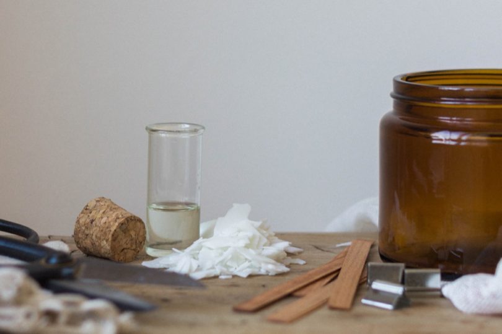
The photo places the tapered cork at a depth of 46.6 centimetres.
Seen from the camera, the wooden wick stick at column 290, row 285 lies at a depth of 43.3 centimetres.
The Euclidean distance from the tapered cork at column 109, row 231 to the wooden wick stick at column 290, row 285 measures 8.5 centimetres.
By my estimate, the point at column 15, row 129 is 62.3 centimetres from the camera.
Relative to the camera, the point at column 330, row 96 sits at a depth of 61.8 centimetres.
The point at column 353, row 35 sits 60.7 centimetres from the camera.
The distance from the camera to the point at column 341, row 114 comes out to 62.0 centimetres.
